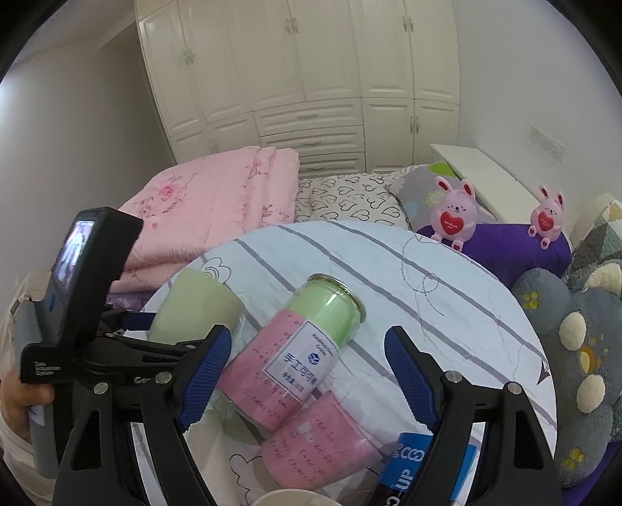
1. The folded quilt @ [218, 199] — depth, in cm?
87.2 centimetres, roughly.
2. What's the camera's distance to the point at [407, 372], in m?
The camera is 0.086 metres from the point at [407, 372].
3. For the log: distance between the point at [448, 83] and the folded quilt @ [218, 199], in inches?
I get 69.9 inches.
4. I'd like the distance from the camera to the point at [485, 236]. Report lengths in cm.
The camera is 47.5 centimetres from the point at [485, 236].
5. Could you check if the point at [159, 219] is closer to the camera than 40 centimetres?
No.
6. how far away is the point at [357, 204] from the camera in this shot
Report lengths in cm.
Its depth is about 115.6 centimetres.
